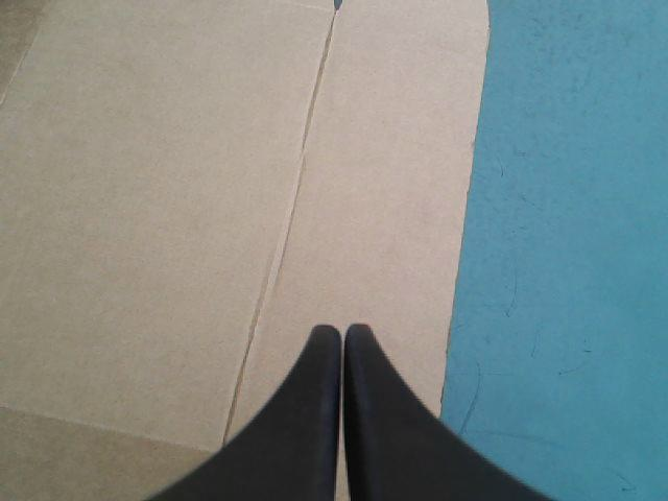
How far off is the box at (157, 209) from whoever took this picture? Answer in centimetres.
Roughly 29.6 centimetres

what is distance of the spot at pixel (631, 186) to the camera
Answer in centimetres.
Roughly 30.2 centimetres

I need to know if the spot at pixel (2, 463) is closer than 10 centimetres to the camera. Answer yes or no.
No

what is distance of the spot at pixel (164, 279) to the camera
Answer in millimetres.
Roughly 283 millimetres

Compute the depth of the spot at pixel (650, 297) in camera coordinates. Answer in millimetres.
Roughly 280 millimetres

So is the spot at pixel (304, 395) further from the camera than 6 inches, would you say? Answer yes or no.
No

